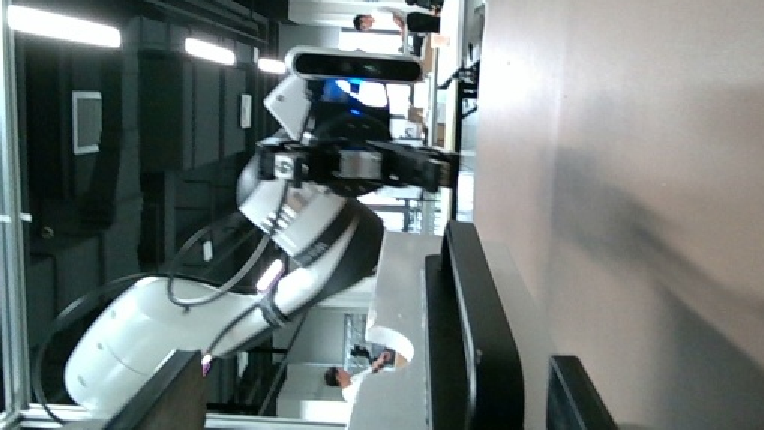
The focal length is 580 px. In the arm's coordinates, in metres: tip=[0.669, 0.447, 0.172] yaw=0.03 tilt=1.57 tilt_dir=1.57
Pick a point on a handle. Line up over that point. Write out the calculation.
Handle: pixel (479, 385)
Going straight down, the gripper lands: right of the picture
Gap right in the picture ≈ 0.004 m
Gap up in the picture ≈ -0.018 m
Picture right, in the arm's axes = (cos(yaw), sin(yaw)) = (cos(0.03), sin(0.03)) = (1.000, 0.030)
Picture up, in the arm's axes = (-sin(yaw), cos(yaw)) = (-0.030, 1.000)
Move = gap right · picture right + gap up · picture up = 0.004 · (1.000, 0.030) + (-0.018) · (-0.030, 1.000) = (0.005, -0.018) m
Target = tip + move = (0.669, 0.447) + (0.005, -0.018) = (0.674, 0.429) m
Distance to move = √(0.005² + (-0.018)²) = 0.019 m
Already lined up (within 0.02 m)? 0.019 < 0.02, so yes
